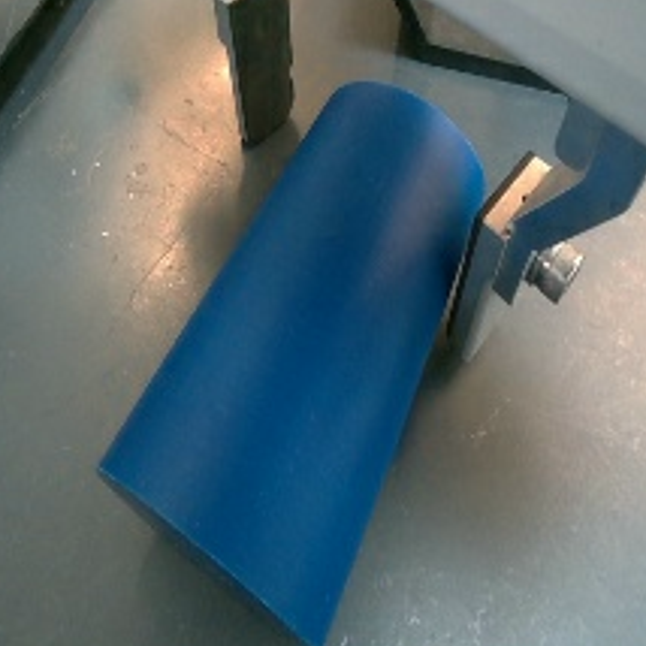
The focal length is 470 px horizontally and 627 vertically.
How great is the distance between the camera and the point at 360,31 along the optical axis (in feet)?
0.64

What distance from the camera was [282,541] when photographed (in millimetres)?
82

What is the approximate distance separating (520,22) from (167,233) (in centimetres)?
11.8

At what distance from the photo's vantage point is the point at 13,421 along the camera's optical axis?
0.12 metres

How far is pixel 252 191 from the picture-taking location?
15.7 cm

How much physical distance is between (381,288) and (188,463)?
0.05 meters

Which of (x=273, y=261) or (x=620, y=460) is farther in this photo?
(x=620, y=460)

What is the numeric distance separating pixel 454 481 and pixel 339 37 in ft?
0.47

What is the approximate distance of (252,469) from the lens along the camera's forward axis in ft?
0.28

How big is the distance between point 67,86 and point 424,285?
0.15 meters

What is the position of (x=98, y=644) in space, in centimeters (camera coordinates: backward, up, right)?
(-10.4, -5.2, -4.8)

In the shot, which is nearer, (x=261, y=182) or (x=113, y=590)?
(x=113, y=590)

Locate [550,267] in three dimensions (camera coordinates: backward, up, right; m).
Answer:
(-0.102, 0.009, 0.051)

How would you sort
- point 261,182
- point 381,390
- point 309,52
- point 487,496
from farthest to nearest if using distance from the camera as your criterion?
point 309,52
point 261,182
point 487,496
point 381,390

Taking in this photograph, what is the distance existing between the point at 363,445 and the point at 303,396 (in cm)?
1.4

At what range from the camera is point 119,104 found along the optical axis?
0.565ft

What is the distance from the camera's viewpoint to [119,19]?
19.2cm

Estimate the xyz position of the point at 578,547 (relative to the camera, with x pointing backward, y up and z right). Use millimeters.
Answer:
(-115, -42, 63)

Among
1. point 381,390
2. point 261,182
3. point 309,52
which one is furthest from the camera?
point 309,52

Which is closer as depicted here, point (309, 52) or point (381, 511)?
point (381, 511)

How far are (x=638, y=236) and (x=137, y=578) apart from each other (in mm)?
170

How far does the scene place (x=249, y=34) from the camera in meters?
0.14

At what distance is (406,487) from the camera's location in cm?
12.0
